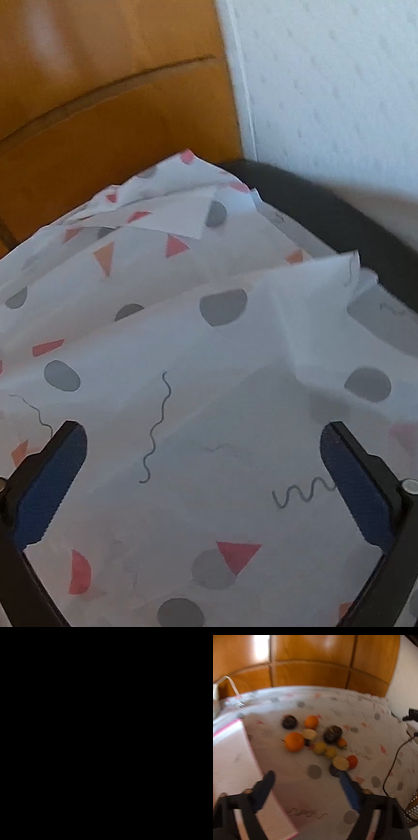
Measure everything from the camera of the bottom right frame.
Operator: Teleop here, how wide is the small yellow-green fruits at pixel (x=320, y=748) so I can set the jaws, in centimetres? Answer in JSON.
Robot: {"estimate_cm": 2.8}
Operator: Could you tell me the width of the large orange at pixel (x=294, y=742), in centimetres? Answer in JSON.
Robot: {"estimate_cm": 4.0}
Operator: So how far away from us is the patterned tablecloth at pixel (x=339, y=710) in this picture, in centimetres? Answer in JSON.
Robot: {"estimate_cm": 33.5}
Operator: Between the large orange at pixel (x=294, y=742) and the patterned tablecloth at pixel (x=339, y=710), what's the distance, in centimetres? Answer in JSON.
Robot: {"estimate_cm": 24.2}
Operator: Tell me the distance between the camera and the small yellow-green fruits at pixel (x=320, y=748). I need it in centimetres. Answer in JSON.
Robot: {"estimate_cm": 19.9}
